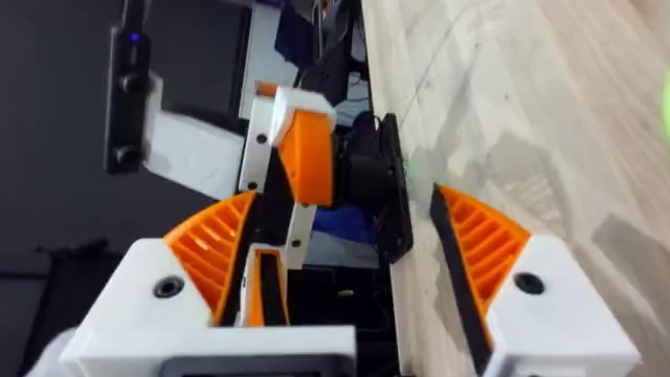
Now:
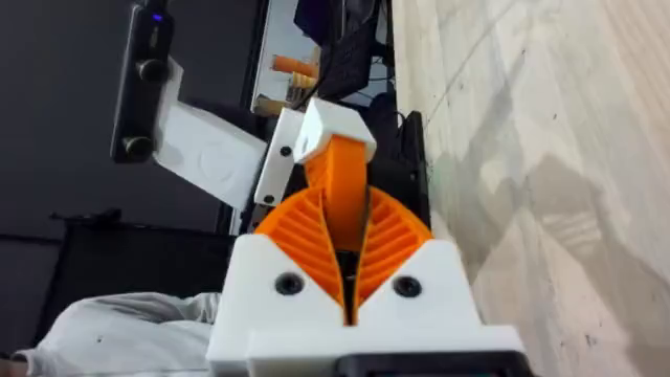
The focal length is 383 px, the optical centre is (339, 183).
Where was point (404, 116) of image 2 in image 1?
[380, 119]
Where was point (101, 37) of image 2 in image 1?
[83, 71]
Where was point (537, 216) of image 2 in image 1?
[500, 186]
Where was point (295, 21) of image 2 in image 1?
[276, 47]
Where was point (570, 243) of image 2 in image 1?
[529, 202]
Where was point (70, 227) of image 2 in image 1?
[55, 261]
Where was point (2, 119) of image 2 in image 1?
out of view
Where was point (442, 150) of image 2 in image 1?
[415, 144]
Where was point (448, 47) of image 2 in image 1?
[415, 51]
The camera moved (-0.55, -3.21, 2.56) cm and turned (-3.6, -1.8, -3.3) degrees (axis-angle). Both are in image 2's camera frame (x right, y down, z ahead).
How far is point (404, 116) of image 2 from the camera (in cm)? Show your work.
Match in image 1: (380, 119)
Lens distortion: small
Corrected for the turn = (380, 119) rotated by (3.6, 1.8, 3.3) degrees = (397, 97)
Shift in y = 97 - 116 = -19 px
Pixels from centre = 97 - 183 = -86 px
Depth = (focal length * move down - pixels from centre * move ahead) / shift = (383 * (-3.21) - (-86) * 2.56) / (-19) = (-1229.43 - (-220.16)) / (-19) = -1009.27 / (-19) = 53.1 cm
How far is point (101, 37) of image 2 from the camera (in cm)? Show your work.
Match in image 1: (83, 71)
Lens distortion: small
Corrected for the turn = (83, 71) rotated by (3.6, 1.8, 3.3) degrees = (102, 33)
Shift in y = 33 - 37 = -4 px, too small to triangulate
Estimated depth: about 209.0 cm
